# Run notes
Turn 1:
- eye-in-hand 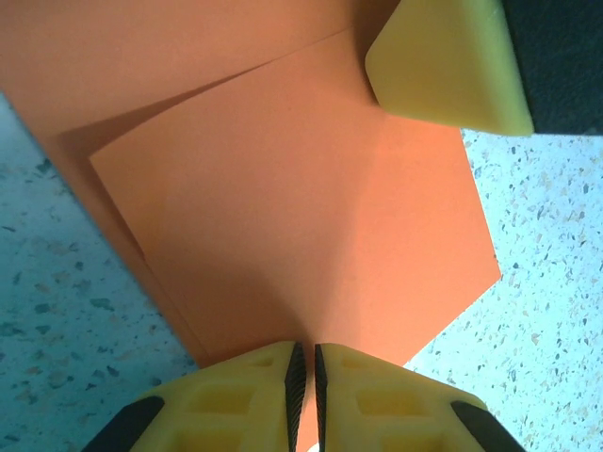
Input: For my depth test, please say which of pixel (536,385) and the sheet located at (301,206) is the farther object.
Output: Pixel (536,385).
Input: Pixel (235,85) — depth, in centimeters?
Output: 7.7cm.
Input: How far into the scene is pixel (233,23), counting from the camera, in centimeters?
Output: 7.5cm.
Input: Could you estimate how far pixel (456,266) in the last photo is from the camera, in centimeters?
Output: 11.5cm.
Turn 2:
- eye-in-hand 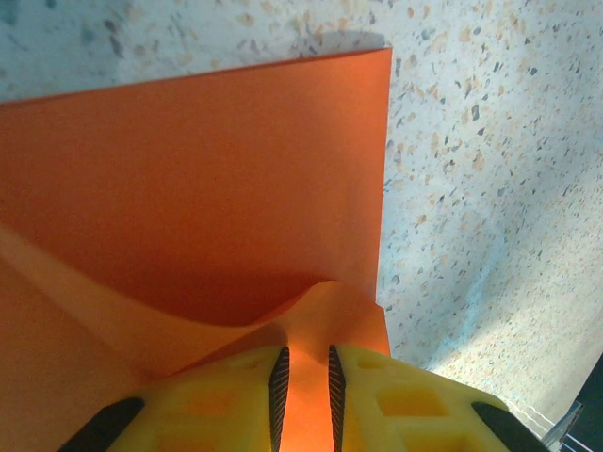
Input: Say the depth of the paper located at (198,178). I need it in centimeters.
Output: 6.1cm.
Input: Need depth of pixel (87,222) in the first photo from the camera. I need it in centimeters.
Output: 6.9cm.
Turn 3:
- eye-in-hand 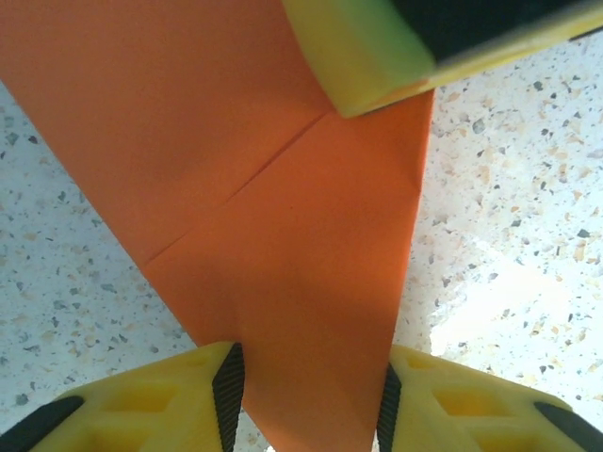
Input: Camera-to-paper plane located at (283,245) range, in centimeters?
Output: 9.6cm.
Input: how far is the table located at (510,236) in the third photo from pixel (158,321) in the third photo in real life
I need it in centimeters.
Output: 9.8cm.
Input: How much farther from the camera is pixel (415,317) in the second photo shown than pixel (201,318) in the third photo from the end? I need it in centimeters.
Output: 4.7cm.
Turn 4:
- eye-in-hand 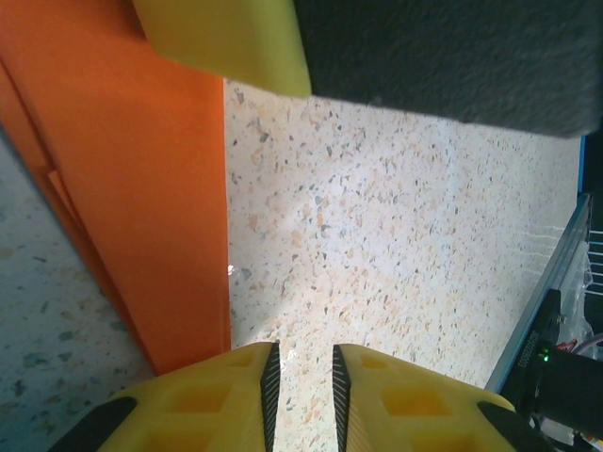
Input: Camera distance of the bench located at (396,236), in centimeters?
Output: 15.1cm.
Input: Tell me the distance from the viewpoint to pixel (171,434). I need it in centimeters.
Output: 5.7cm.
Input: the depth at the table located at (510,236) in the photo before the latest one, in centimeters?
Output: 9.7cm.
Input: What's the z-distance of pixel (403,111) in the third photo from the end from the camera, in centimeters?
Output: 8.4cm.
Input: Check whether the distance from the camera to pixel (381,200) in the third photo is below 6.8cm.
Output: No.
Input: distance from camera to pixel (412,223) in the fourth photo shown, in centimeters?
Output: 15.9cm.
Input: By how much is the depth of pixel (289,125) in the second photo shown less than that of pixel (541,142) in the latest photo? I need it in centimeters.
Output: 23.1cm.
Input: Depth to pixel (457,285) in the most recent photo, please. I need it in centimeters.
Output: 20.4cm.
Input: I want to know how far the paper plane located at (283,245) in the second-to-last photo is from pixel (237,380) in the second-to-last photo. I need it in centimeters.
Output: 3.5cm.
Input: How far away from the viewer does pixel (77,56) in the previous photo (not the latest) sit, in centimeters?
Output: 9.4cm.
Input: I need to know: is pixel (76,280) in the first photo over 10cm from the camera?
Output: No.
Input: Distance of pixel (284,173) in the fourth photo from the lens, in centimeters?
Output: 10.3cm.
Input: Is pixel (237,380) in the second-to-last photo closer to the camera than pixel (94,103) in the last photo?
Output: No.
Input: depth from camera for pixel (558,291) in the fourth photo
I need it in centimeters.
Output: 39.9cm.
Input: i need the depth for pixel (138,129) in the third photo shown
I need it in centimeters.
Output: 9.4cm.
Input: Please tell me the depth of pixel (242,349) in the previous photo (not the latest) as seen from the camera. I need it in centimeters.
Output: 9.5cm.
